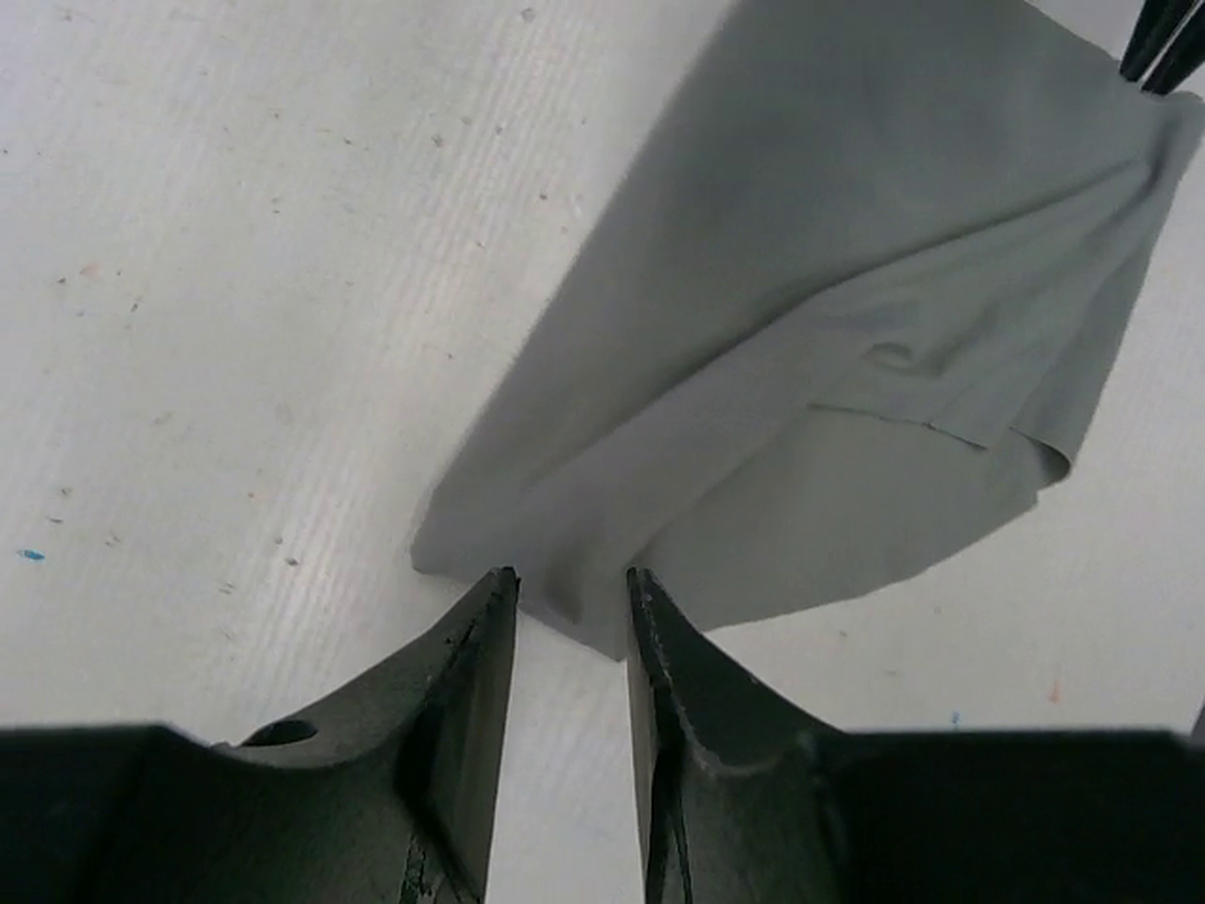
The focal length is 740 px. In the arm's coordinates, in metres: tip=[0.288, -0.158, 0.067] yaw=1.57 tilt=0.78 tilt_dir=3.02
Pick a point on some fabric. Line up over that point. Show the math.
Fabric: at (821, 349)
Going straight down, the gripper lands at: (558, 531)
Error right in the image ≈ 0.077 m
Error up in the image ≈ 0.051 m
Image right, in the arm's axes = (cos(yaw), sin(yaw)) = (cos(1.57), sin(1.57)) = (0.001, 1.000)
Image up, in the arm's axes = (-sin(yaw), cos(yaw)) = (-1.000, 0.001)
Move = error right × image right + error up × image up = 0.077 × (0.001, 1.000) + 0.051 × (-1.000, 0.001) = (-0.051, 0.077) m
New position = tip + move = (0.288, -0.158) + (-0.051, 0.077) = (0.237, -0.081) m
Length of the move = √((-0.051)² + 0.077²) = 0.092 m
Lined up already (within 0.02 m)? 0.092 ≥ 0.02, so no
